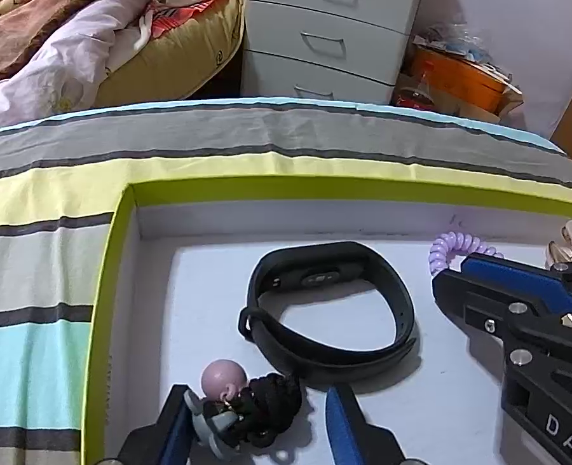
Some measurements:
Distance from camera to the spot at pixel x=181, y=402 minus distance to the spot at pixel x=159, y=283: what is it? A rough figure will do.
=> Roughly -54 mm
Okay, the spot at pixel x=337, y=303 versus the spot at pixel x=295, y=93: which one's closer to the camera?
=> The spot at pixel x=337, y=303
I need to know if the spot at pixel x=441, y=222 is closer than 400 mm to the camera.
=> Yep
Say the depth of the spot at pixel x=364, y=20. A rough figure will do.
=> Roughly 783 mm
